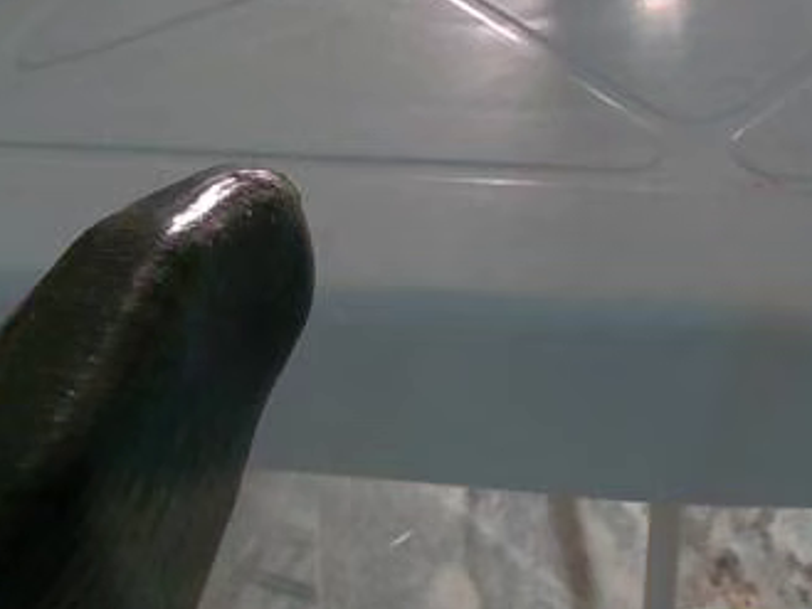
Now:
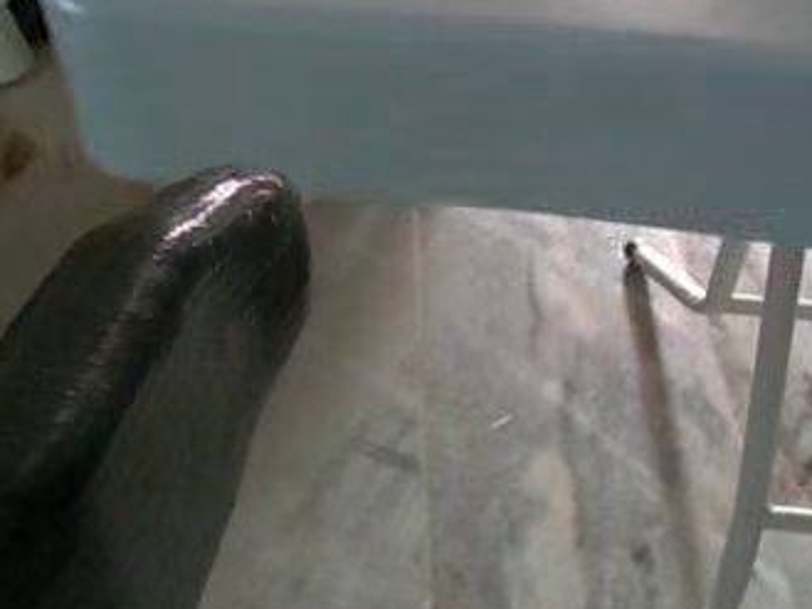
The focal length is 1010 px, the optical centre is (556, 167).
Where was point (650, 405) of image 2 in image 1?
[557, 508]
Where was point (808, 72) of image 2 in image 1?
[562, 329]
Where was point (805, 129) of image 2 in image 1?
[567, 390]
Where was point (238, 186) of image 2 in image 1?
on the gripper
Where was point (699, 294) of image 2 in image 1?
hidden
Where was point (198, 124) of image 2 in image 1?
out of view
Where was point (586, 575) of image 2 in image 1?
out of view
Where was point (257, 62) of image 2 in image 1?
out of view
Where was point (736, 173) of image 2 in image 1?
[497, 437]
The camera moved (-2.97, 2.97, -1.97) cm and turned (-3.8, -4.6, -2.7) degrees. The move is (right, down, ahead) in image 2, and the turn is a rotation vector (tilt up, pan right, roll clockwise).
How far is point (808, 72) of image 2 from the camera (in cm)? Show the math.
In image 1: (562, 329)
Lens distortion: small
Corrected for the turn = (562, 329) rotated by (3.8, 4.6, 2.7) degrees = (637, 263)
Disparity in y = 263 − 72 = 191 px
Pixels from centre = 263 − 167 = 96 px
Depth = (focal length × move down − pixels from centre × move ahead) / disparity = (1010 × 2.97 − 96 × (-1.97)) / 191 = (2999.7 − (-189.12)) / 191 = 3188.82 / 191 = 16.7 cm
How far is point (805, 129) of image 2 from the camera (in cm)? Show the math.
In image 1: (567, 390)
Lens distortion: small
Corrected for the turn = (567, 390) rotated by (3.8, 4.6, 2.7) degrees = (639, 324)
Disparity in y = 324 − 129 = 195 px
Pixels from centre = 324 − 167 = 157 px
Depth = (focal length × move down − pixels from centre × move ahead) / disparity = (1010 × 2.97 − 157 × (-1.97)) / 195 = (2999.7 − (-309.29)) / 195 = 3308.99 / 195 = 17.0 cm
